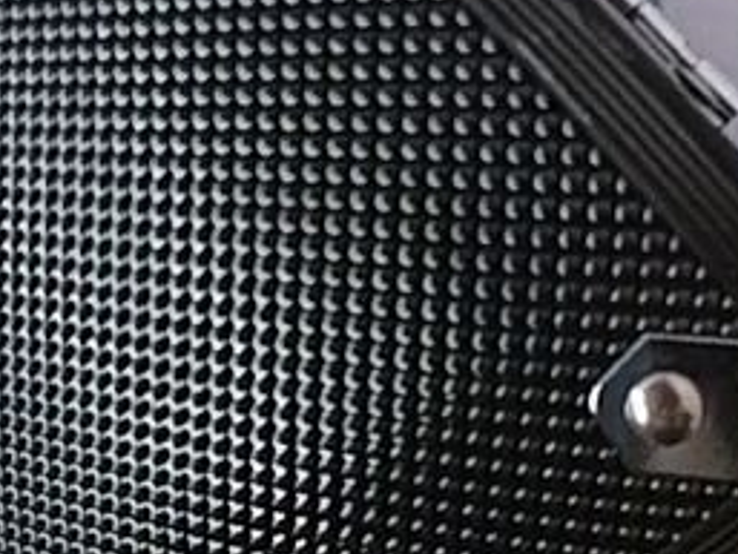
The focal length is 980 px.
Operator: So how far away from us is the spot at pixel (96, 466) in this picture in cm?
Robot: 9.2
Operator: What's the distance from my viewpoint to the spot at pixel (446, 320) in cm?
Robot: 7.8
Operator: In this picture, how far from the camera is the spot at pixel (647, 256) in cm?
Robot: 7.2
